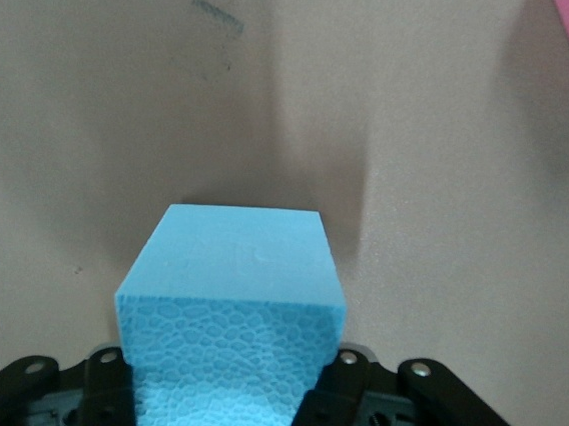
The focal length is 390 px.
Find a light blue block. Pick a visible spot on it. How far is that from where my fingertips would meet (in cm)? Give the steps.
Where the fingertips would meet: at (238, 336), depth ≈ 16.4 cm
Light blue block: at (229, 300), depth ≈ 9.7 cm
Ahead = object depth - fingertip depth = 9.7 - 16.4 = -6.7 cm
Right of the fingertips ≈ 0.2 cm
Down from the fingertips ≈ -3.5 cm
Total distance = √(ahead² + right² + down²) = √((-6.7)² + 0.2² + (-3.5)²) = 7.6 cm
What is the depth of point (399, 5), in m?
0.129
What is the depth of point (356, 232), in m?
0.155
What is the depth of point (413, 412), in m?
0.101
